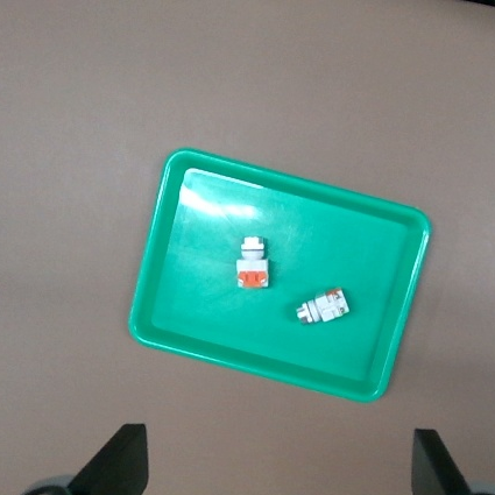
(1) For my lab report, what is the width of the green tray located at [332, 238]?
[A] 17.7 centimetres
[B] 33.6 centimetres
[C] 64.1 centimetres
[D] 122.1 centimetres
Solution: [B]
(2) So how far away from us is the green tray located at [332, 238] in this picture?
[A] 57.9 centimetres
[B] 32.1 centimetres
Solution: [A]
